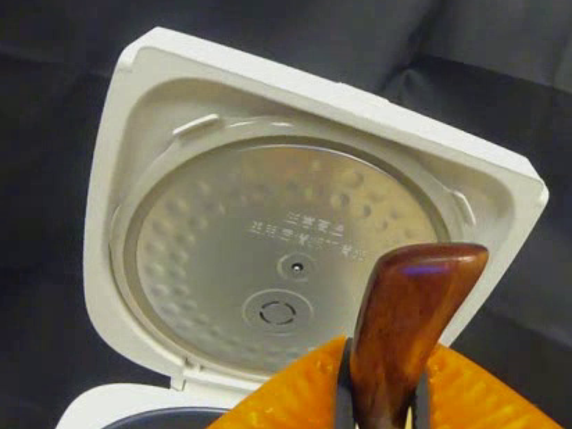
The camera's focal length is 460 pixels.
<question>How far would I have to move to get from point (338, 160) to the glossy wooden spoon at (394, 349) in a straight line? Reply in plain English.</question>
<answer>~114 mm</answer>
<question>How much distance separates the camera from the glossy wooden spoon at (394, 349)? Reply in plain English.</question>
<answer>I'd estimate 108 mm.</answer>
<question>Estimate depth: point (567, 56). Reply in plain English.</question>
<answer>The depth is 518 mm.</answer>
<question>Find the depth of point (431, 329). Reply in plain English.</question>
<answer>Depth: 105 mm.</answer>
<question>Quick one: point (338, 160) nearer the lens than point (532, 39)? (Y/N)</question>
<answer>Y</answer>
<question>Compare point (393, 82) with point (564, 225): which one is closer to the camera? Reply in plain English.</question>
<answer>It's point (564, 225).</answer>
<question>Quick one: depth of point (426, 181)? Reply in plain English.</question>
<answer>Point (426, 181) sits about 200 mm away.</answer>
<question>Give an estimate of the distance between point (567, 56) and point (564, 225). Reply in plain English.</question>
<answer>I'd say 288 mm.</answer>
